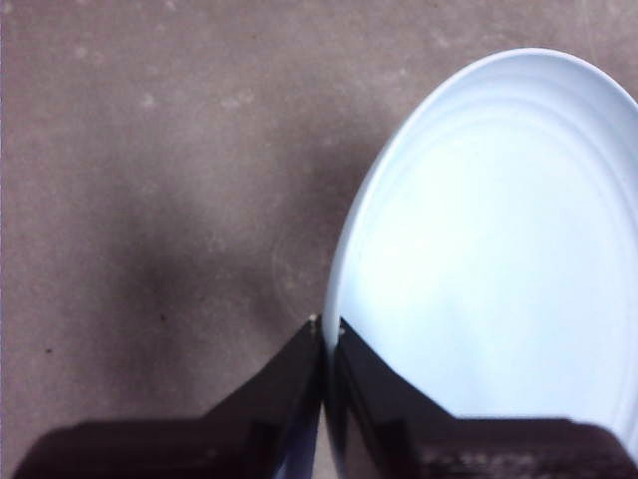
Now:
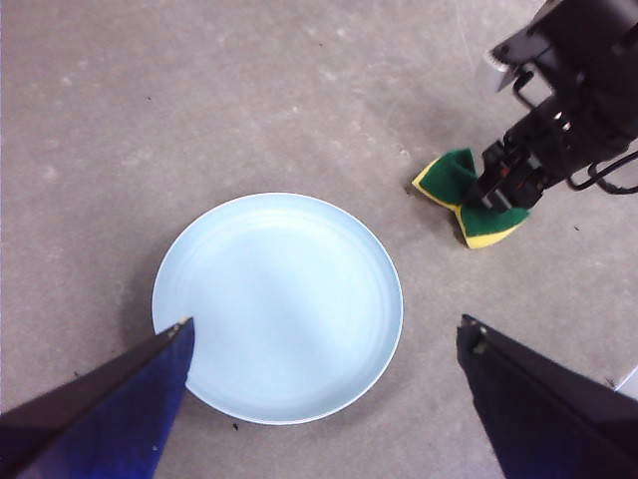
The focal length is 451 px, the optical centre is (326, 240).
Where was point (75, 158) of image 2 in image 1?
[174, 90]
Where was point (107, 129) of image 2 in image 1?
[208, 64]
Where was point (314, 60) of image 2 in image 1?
[427, 22]
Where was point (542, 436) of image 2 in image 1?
on the gripper
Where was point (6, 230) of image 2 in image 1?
[101, 154]
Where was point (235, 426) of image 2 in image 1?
on the gripper
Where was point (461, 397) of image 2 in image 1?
hidden
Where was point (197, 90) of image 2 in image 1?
[303, 36]
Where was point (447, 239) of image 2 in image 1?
hidden
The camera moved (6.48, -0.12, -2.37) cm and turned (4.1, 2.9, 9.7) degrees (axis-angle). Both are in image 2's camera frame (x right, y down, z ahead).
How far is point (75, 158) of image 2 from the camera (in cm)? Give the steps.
Match in image 1: (174, 90)
Lens distortion: small
With the camera's turn undone = (174, 90) rotated by (-4.1, -2.9, -9.7) degrees = (131, 152)
Disparity in x = 131 − 75 = 56 px
Pixels from centre = 131 − 326 = -195 px
Depth = (focal length × move right − pixels from centre × move ahead) / disparity = (451 × 6.48 − (-195) × (-2.37)) / 56 = (2922.48 − 462.15) / 56 = 2460.33 / 56 = 43.9 cm
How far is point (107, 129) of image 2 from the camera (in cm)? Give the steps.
Match in image 1: (208, 64)
Lens distortion: small
With the camera's turn undone = (208, 64) rotated by (-4.1, -2.9, -9.7) degrees = (161, 122)
Disparity in x = 161 − 107 = 54 px
Pixels from centre = 161 − 326 = -165 px
Depth = (focal length × move right − pixels from centre × move ahead) / disparity = (451 × 6.48 − (-165) × (-2.37)) / 54 = (2922.48 − 391.05) / 54 = 2531.43 / 54 = 46.9 cm
